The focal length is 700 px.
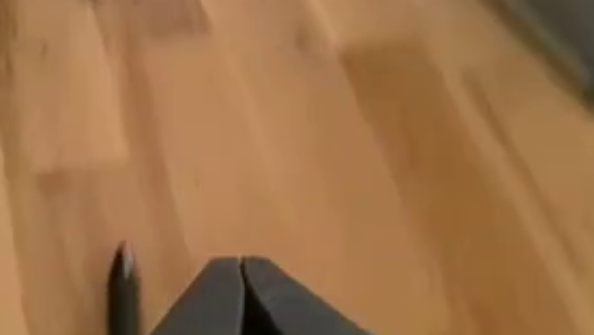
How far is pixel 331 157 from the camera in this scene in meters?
0.25

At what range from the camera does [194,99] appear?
0.25 meters

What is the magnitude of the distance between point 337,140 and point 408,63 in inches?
1.96

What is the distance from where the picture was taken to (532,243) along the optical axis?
244 mm

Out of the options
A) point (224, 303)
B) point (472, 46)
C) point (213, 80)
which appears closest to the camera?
point (224, 303)

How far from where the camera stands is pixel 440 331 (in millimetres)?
221

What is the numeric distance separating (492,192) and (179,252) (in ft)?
0.36

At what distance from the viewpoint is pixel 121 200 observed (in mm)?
225

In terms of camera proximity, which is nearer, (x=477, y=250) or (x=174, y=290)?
(x=174, y=290)

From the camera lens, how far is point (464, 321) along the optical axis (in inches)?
8.82

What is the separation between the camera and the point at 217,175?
0.24 m

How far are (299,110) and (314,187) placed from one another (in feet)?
0.11

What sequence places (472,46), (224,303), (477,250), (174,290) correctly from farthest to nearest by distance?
1. (472,46)
2. (477,250)
3. (174,290)
4. (224,303)

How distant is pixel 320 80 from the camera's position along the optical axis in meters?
0.27

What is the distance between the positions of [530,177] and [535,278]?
0.04 m

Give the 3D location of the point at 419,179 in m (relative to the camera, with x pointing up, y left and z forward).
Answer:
(-0.004, -0.041, 0.251)

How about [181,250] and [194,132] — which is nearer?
[181,250]

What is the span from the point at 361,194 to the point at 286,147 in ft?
0.10

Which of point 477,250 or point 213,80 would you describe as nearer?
point 477,250

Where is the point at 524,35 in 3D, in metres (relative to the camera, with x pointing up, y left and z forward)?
(0.053, -0.090, 0.299)

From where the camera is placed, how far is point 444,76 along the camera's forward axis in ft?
0.92

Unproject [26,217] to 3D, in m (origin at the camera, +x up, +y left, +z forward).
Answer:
(-0.016, 0.087, 0.215)

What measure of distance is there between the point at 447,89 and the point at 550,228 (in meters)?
0.06
